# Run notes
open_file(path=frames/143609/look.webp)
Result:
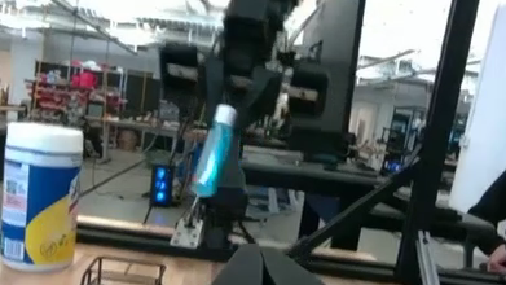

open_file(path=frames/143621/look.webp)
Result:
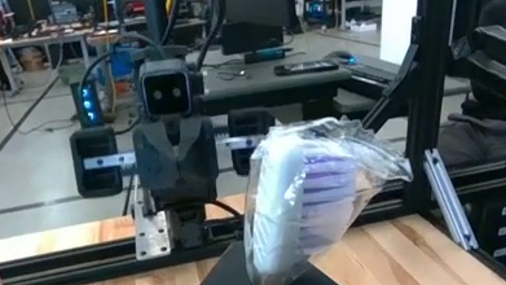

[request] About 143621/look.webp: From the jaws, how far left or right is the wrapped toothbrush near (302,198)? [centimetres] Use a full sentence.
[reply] The left-right offset of the wrapped toothbrush near (302,198) with respect to the end effector is 0.5 centimeters to the right.
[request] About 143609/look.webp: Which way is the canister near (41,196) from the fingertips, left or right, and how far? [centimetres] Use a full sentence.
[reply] Lining my fingers up with the canister near (41,196) takes a sideways move of 17.4 centimeters to the left.
